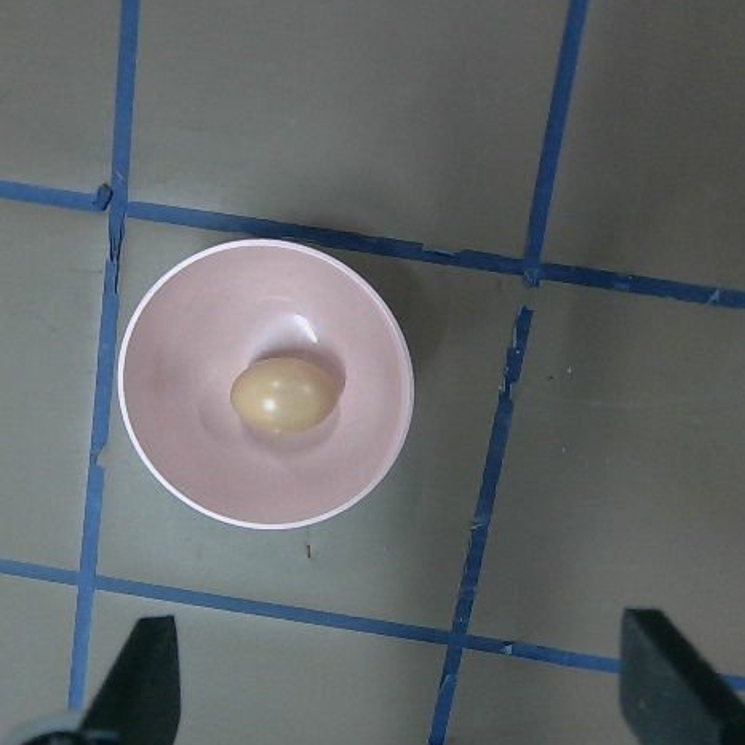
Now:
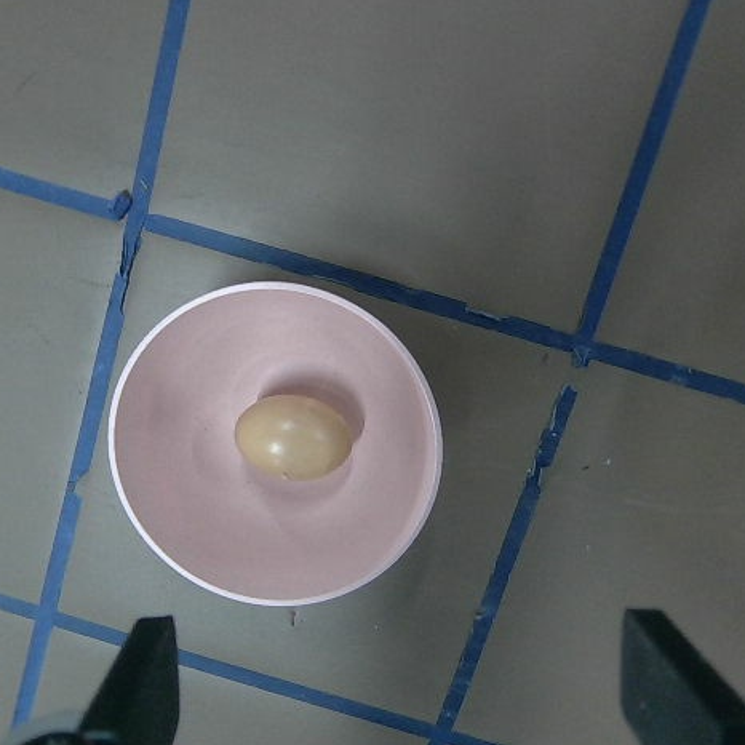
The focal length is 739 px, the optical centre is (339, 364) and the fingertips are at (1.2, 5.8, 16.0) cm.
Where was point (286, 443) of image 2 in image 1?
[278, 400]
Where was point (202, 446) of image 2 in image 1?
[205, 408]
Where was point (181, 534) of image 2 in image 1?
[199, 483]
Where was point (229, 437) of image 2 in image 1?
[228, 400]
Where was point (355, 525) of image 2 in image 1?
[349, 457]
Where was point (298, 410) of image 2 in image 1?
[285, 370]
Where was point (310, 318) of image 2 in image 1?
[284, 275]
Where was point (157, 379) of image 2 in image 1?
[155, 348]
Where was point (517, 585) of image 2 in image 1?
[504, 494]
